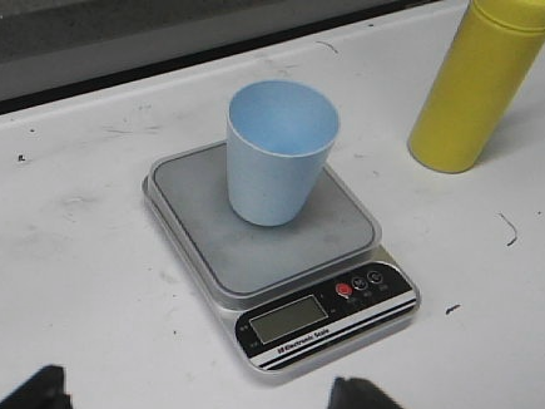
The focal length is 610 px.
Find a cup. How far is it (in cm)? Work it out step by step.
Position in the image: (281, 119)
Edge pixels: (283, 80), (283, 222)
Span in the image = 222 − 80 = 142 px
Physical span ≈ 9.8 cm
Distance = focal length × physical span ÷ span in the image = 610 × 9.8 ÷ 142 = 42.1 cm
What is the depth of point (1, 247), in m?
0.473
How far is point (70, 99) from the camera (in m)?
0.582
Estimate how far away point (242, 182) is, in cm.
42.4
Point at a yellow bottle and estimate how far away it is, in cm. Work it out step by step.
Position in the image: (501, 37)
Edge pixels: (446, 54), (514, 93)
Span in the image = √((514 − 446)² + (93 − 54)²) = 78 px
Physical span ≈ 6.2 cm
Distance = focal length × physical span ÷ span in the image = 610 × 6.2 ÷ 78 = 48.5 cm
